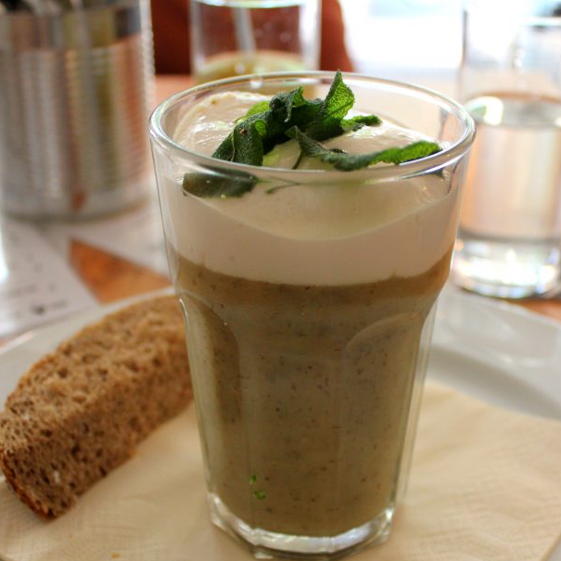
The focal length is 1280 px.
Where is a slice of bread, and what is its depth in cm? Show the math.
Pixel: (93, 403)
Edge pixels: (11, 487), (180, 311)
Apparent size = √((180 − 11)² + (487 − 311)²) = 244 px
True size ≈ 7.6 cm
Distance from the camera = focal length × true size / apparent size = 1280 × 7.6 / 244 = 39.9 cm
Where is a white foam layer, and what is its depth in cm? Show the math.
Pixel: (310, 211)
Edge pixels: (165, 192), (452, 235)
Apparent size = √((452 − 165)² + (235 − 192)²) = 290 px
True size ≈ 7.3 cm
Distance from the camera = focal length × true size / apparent size = 1280 × 7.3 / 290 = 32.2 cm
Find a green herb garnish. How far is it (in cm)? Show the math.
Pixel: (292, 126)
Edge pixels: (185, 173), (434, 144)
Apparent size = √((434 − 185)² + (173 − 144)²) = 251 px
True size ≈ 6.3 cm
Distance from the camera = focal length × true size / apparent size = 1280 × 6.3 / 251 = 32.1 cm
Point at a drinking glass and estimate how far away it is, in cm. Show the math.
Pixel: (309, 316)
Edge pixels: (294, 555), (325, 73)
Apparent size = √((325 − 294)² + (555 − 73)²) = 483 px
True size ≈ 13.1 cm
Distance from the camera = focal length × true size / apparent size = 1280 × 13.1 / 483 = 34.7 cm
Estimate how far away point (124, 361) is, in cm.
41.7
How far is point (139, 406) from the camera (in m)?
0.411
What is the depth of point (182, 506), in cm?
38.9
